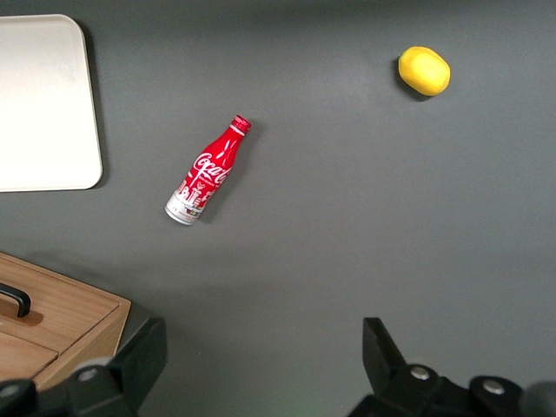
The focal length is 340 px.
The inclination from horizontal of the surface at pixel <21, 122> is 1°.
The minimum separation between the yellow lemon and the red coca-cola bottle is 24 centimetres.
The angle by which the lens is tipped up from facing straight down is 11°.
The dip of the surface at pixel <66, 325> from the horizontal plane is 86°.
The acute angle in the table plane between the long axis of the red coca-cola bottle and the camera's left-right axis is 53°.
